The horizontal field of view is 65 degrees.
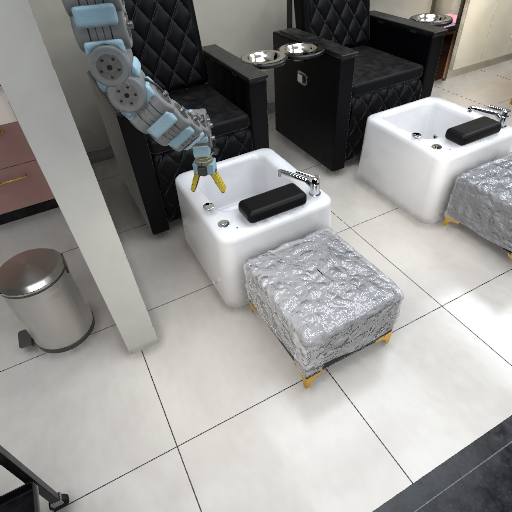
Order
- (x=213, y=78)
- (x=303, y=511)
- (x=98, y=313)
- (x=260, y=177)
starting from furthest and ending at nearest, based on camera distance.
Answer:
(x=213, y=78)
(x=260, y=177)
(x=98, y=313)
(x=303, y=511)

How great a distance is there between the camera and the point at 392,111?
2246 millimetres

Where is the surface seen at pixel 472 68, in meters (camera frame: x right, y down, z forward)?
(1.957, -1.695, 3.622)

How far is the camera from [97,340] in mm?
1679

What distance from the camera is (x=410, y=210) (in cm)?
214.0

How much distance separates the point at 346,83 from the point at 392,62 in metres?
0.484

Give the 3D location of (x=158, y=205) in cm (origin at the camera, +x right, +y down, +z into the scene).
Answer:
(-49.2, -25.5, 202.3)

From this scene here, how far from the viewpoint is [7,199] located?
2.201 m

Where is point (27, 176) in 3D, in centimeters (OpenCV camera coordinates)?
(-124.3, -43.2, 218.0)

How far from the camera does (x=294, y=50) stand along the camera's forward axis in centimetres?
219.4

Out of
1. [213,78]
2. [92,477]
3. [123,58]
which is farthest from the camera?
[213,78]

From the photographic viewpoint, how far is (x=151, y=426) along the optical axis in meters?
1.393

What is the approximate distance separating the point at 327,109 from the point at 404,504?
1.911m

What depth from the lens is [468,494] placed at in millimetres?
1182

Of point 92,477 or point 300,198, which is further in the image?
point 300,198

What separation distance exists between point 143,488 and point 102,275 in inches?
26.87

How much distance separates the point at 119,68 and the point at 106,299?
78.2 cm

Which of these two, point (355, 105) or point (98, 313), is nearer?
point (98, 313)

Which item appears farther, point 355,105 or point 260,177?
point 355,105

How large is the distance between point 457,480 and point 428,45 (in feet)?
7.125

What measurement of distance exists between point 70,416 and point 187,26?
191.0 centimetres

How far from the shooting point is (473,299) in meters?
1.715

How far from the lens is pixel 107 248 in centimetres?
127.2
